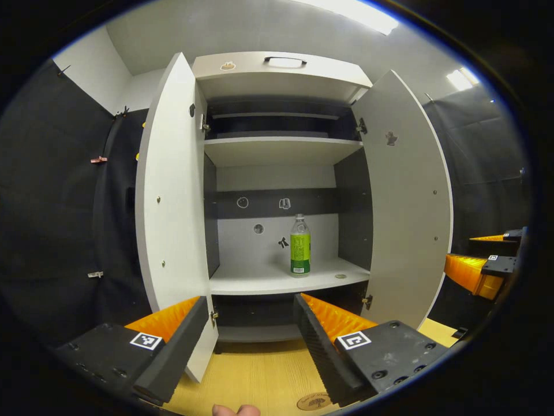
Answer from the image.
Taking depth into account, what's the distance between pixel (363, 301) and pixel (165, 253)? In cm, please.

56.7 cm

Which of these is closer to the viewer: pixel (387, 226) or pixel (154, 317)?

Pixel (154, 317)

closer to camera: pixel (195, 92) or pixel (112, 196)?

Pixel (195, 92)

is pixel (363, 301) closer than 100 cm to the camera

Yes

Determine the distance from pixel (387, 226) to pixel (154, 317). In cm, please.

51.0 cm

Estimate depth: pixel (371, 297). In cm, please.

44.3 cm

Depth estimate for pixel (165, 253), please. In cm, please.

21.8 cm

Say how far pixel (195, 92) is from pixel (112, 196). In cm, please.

80.6 cm

